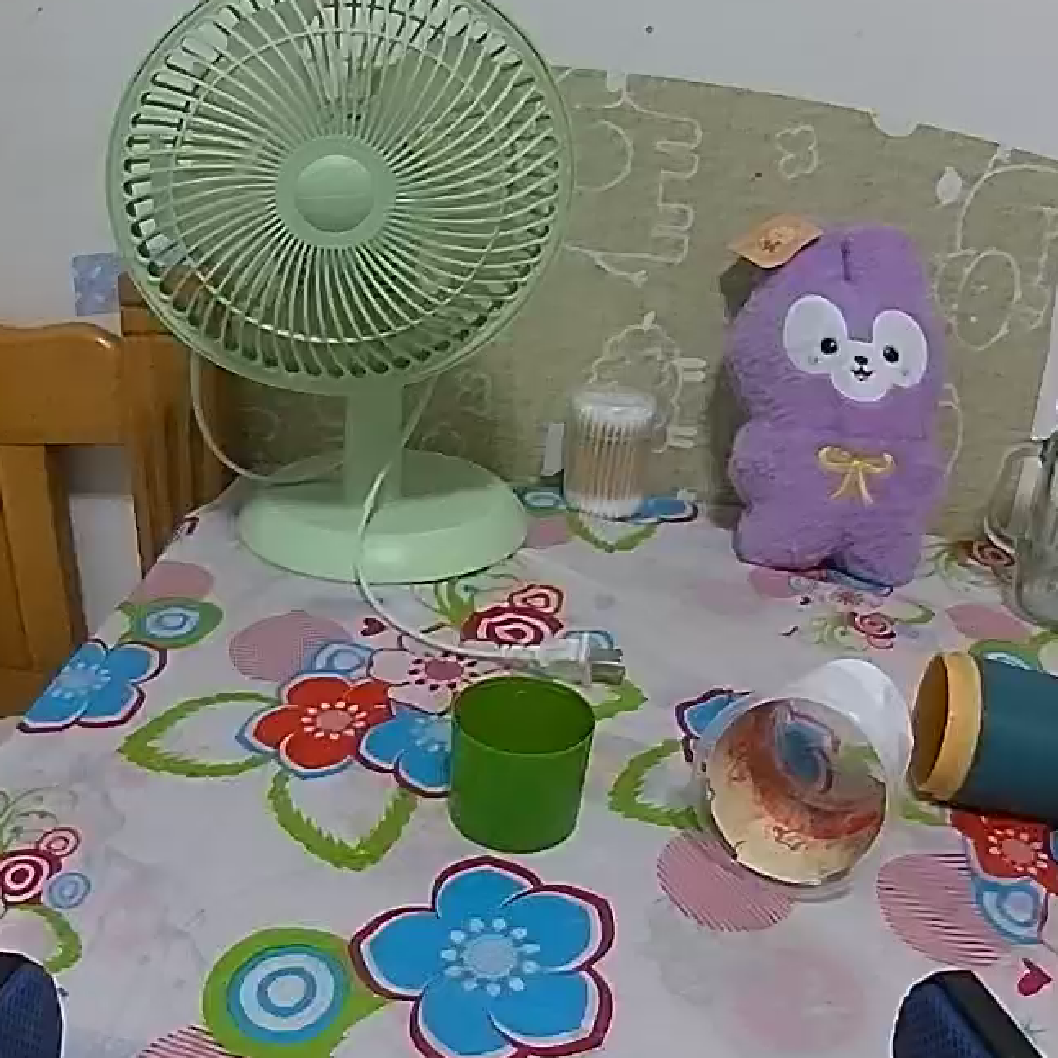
Of the purple plush and the green cup, the smaller one in real life is the green cup.
Vertical direction of the green fan from the green cup in the frame: up
For the green fan to get to the cotton swab jar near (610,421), it must be dragged across the image to the right.
To be in the horizontal centre of the wrist-camera image, the purple plush would need to be nudged to the left.
Pushing the green fan to the cotton swab jar moves it, in depth from the camera, farther
In this photo, the way the green cup must go, left or right, to reach the green fan is left.
